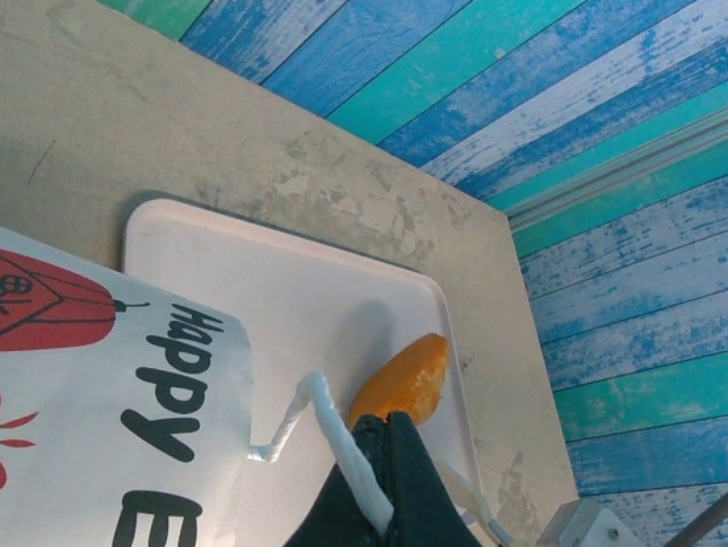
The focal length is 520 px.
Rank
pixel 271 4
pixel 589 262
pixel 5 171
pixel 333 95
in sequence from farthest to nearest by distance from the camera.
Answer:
pixel 589 262 → pixel 333 95 → pixel 271 4 → pixel 5 171

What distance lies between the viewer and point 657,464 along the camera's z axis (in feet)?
2.370

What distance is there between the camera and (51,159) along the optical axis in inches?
13.36

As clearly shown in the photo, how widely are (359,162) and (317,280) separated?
0.189 meters

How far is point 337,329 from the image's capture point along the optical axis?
0.482 meters

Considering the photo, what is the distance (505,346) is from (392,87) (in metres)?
0.383

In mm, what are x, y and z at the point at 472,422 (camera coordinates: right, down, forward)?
(126, 173, 596)

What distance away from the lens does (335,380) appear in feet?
1.503

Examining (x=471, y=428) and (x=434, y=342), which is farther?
(x=471, y=428)

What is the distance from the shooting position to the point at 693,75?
64.4 cm

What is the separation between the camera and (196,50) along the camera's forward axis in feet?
1.626

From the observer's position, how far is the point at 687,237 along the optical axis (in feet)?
2.452

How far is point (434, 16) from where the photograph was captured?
0.505 meters

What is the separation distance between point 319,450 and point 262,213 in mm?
209

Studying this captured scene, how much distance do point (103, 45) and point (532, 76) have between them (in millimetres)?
464

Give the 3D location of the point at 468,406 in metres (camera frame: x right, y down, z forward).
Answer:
(0.123, 0.157, 0.603)

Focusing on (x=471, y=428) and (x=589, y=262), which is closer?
(x=471, y=428)

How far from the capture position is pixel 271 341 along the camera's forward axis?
0.421 metres

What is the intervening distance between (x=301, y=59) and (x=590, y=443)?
0.692 metres

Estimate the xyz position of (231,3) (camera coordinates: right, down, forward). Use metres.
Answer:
(-0.119, -0.242, 0.456)

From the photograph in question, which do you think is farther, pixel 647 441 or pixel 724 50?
pixel 647 441

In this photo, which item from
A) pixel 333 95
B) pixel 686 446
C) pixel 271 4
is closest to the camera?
pixel 271 4

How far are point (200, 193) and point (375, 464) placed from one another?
38.1cm
